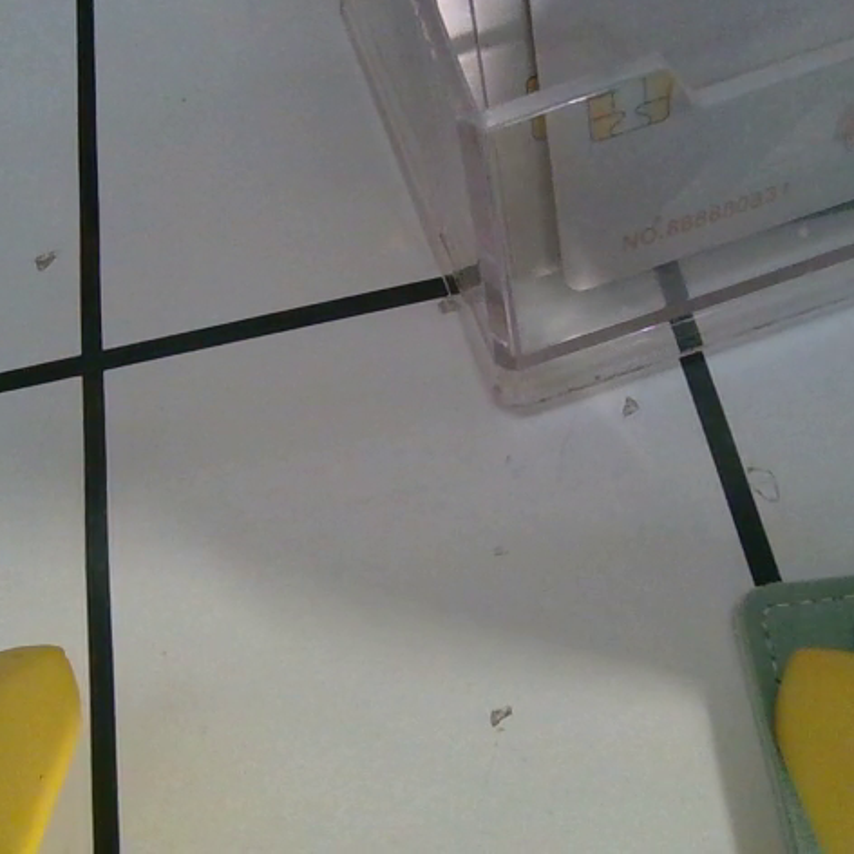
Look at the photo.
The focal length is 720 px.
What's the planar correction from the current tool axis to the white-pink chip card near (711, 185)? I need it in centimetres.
You'd move 3.9 cm to the right and 5.8 cm up.

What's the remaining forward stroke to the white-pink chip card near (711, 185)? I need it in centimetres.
Estimated 3.4 cm.

